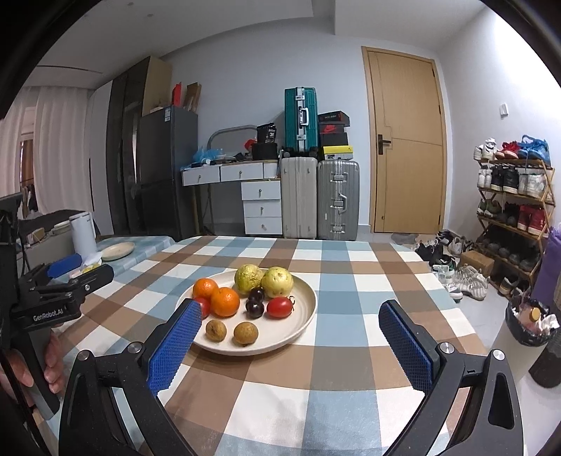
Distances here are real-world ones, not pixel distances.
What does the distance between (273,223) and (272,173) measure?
1.413 feet

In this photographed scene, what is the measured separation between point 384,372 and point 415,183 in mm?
2351

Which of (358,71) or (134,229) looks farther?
(134,229)

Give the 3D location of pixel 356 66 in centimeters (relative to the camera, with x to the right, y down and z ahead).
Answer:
(70.9, -189.6, 166.7)

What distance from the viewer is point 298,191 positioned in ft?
5.653

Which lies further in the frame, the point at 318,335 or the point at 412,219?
the point at 412,219

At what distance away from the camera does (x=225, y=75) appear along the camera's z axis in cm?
184.8

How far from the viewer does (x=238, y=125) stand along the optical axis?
6.672 feet

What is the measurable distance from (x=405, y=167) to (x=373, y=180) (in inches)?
15.80

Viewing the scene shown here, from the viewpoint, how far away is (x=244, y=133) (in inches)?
79.14

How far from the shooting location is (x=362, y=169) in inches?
80.80

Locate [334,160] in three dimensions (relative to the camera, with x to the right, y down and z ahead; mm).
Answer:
(357, -668, 1637)

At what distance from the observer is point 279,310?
268 mm

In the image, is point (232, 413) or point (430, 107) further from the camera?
point (430, 107)

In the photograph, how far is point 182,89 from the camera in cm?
192.9

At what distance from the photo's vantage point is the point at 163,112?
5.083ft

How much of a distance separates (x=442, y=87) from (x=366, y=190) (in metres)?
1.718
